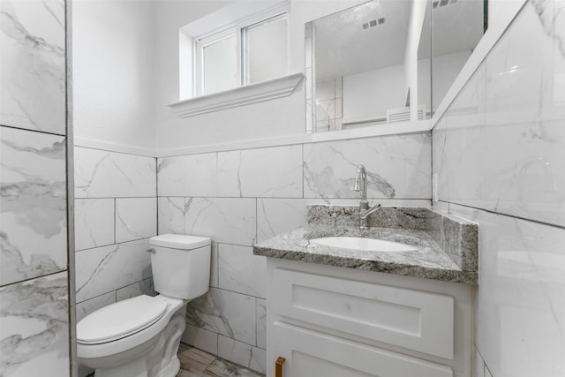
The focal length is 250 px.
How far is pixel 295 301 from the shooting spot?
30.9 inches

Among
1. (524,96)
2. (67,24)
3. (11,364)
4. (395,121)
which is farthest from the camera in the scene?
(395,121)

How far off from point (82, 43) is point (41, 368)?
1689 mm

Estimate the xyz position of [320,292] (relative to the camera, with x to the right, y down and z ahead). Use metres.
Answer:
(0.12, 0.32, 0.75)

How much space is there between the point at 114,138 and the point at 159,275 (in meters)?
0.92

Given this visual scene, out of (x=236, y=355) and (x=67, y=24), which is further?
(x=236, y=355)

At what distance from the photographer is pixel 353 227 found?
3.90 ft

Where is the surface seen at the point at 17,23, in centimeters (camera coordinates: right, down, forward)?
(-47, -29, 44)

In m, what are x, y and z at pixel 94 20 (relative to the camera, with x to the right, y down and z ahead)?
(-1.15, -1.03, 1.50)

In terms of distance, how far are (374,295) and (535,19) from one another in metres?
0.63

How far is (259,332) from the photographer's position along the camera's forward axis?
4.68 feet

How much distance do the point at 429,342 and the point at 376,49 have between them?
1.28m

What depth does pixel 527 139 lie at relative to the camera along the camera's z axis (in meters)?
0.34

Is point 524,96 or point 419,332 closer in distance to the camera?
point 524,96

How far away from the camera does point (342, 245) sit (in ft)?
3.55

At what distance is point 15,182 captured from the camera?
433mm

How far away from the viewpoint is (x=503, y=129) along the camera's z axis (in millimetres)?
412

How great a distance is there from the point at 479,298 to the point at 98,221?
1.80 metres

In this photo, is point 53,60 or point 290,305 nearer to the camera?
point 53,60

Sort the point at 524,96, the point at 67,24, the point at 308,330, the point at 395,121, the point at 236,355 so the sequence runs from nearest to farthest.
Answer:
the point at 524,96, the point at 67,24, the point at 308,330, the point at 395,121, the point at 236,355

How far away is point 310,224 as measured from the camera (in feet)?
4.22

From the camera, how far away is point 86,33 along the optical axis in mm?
1456

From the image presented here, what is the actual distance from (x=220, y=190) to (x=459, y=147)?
4.21 feet
